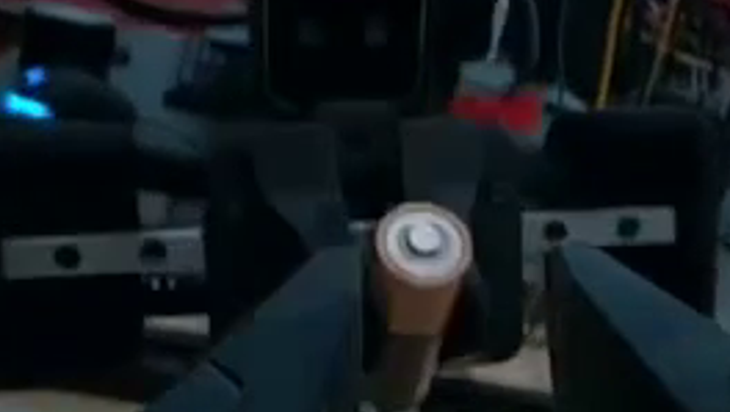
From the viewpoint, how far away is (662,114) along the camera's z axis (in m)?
0.24

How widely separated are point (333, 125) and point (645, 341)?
0.16 metres

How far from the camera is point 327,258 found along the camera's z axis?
0.332 feet

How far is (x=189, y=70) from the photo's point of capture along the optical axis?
114.4 cm

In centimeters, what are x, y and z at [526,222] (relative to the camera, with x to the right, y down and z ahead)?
(4.1, 0.4, 23.2)

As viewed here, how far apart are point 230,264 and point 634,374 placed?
0.453 feet

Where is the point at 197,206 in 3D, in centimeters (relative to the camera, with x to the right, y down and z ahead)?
(-4.3, 0.0, 22.9)

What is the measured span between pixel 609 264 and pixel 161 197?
0.15 m

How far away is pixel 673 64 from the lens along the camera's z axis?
4.97 metres

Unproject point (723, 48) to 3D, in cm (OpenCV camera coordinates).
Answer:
(195.2, -86.3, 488.4)

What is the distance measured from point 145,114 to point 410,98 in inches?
29.12

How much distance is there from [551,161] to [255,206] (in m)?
0.08

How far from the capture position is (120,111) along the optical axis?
0.90 m

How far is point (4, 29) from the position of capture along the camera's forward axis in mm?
2461

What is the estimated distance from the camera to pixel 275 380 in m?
0.07

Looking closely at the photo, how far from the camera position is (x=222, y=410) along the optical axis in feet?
0.22

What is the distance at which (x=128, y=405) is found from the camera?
0.58 meters

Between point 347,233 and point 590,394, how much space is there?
0.09 m
